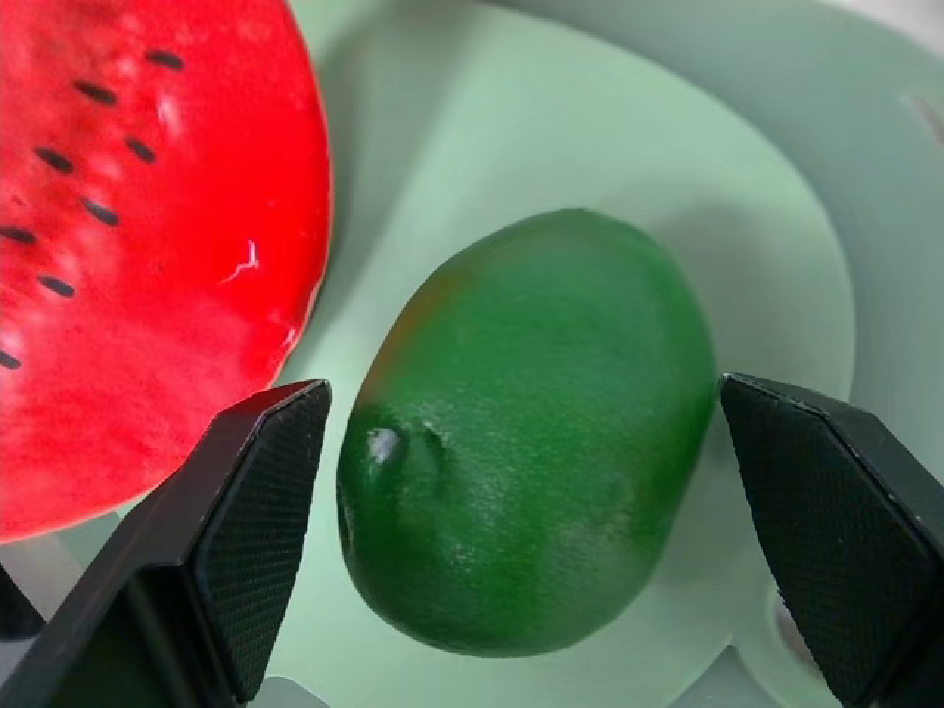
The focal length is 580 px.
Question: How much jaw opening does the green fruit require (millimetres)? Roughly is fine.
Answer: 51

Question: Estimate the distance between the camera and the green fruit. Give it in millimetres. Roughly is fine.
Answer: 79

